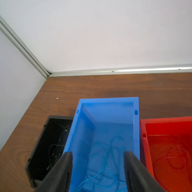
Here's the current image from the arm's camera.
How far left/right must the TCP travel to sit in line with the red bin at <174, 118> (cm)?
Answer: right 17.4
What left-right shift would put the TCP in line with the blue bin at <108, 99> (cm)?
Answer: right 3.7
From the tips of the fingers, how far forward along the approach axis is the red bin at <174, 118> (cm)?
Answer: 12.7
